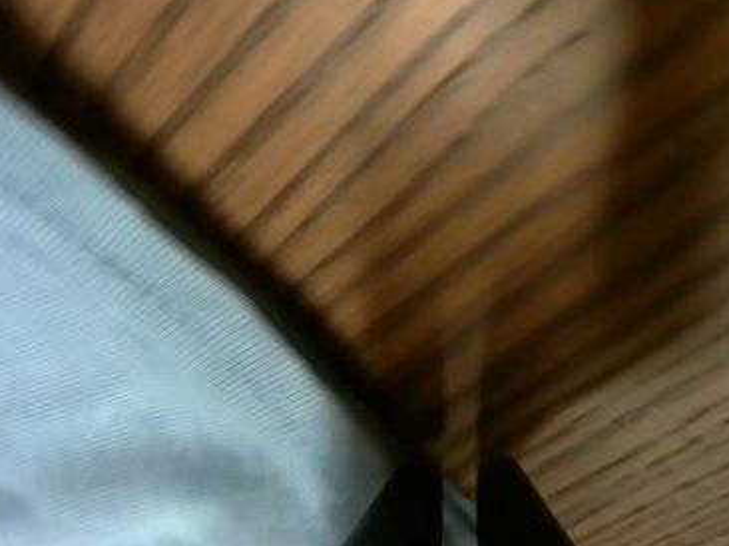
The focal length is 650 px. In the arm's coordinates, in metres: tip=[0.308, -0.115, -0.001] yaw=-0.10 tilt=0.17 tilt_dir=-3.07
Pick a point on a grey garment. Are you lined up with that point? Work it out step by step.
Grey garment: pixel (96, 453)
Going straight down, the gripper lands at: (464, 447)
Offset right in the picture ≈ -0.066 m
Offset up in the picture ≈ -0.011 m
Picture right, in the arm's axes = (cos(yaw), sin(yaw)) = (cos(-0.10), sin(-0.10)) = (0.995, -0.100)
Picture up, in the arm's axes = (-sin(yaw), cos(yaw)) = (0.100, 0.995)
Move = offset right * picture right + offset up * picture up = -0.066 * (0.995, -0.100) + (-0.011) * (0.100, 0.995) = (-0.067, -0.004) m
New position = tip + move = (0.308, -0.115) + (-0.067, -0.004) = (0.241, -0.119) m
Length of the move = sqrt((-0.067)^2 + (-0.004)^2) = 0.067 m
Lined up (within 0.02 m)? 0.067 >= 0.02, so no
